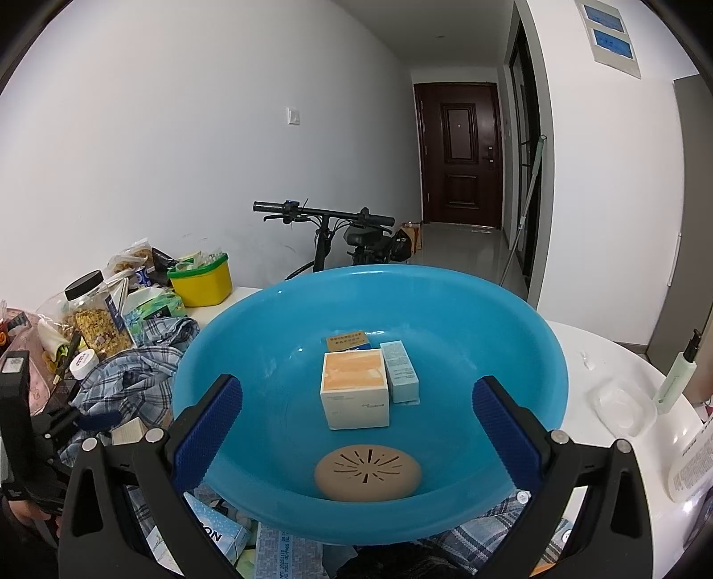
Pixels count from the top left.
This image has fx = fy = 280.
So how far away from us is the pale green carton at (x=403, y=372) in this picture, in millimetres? 279 millimetres
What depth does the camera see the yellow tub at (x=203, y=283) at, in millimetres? 503 millimetres
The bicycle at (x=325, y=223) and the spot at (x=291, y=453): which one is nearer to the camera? The spot at (x=291, y=453)
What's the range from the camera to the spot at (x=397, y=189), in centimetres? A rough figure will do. 276 centimetres
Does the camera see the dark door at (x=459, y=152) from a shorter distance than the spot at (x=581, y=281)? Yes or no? No
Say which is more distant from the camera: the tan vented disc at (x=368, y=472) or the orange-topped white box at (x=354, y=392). The orange-topped white box
